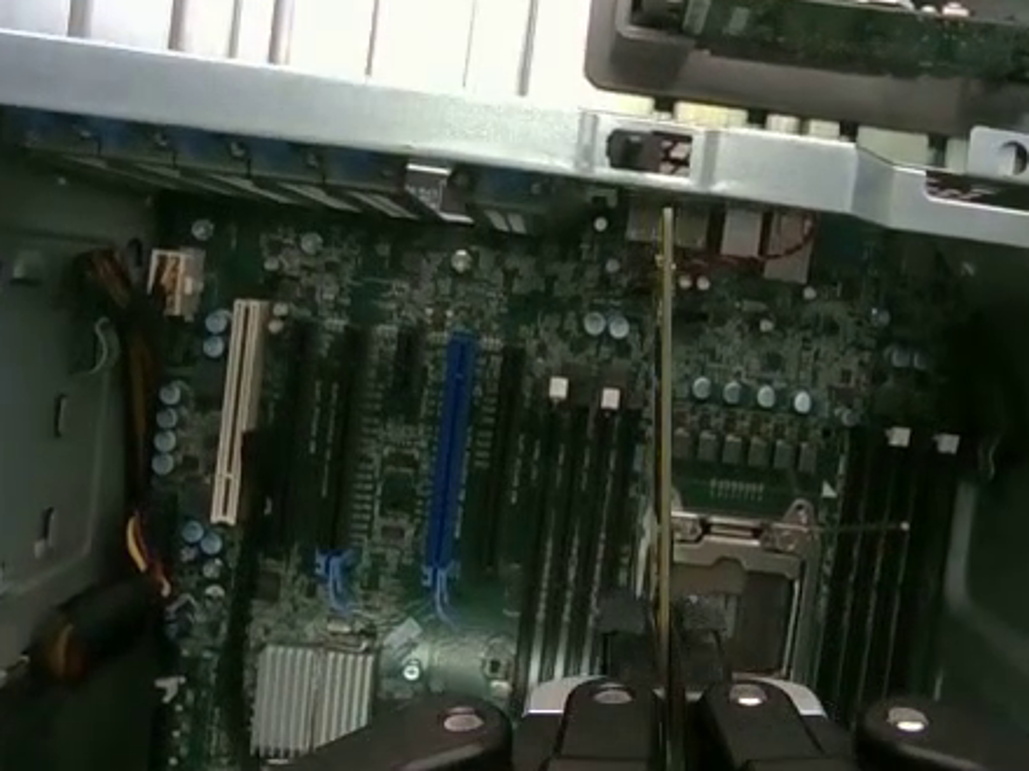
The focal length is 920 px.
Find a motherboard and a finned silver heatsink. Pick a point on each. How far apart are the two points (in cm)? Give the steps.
Motherboard: at (405, 433), depth ≈ 36.6 cm
Finned silver heatsink: at (316, 690), depth ≈ 36.3 cm
Offset in the image plane ≈ 10.8 cm
Depth offset = 36.6 - 36.3 = 0.3 cm
Straight-line distance = √(offset in the image plane² + depth offset²) = √(10.8² + 0.3²) = 10.8 cm
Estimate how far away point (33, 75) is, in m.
0.206
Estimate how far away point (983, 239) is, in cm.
24.1
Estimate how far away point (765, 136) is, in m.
0.219
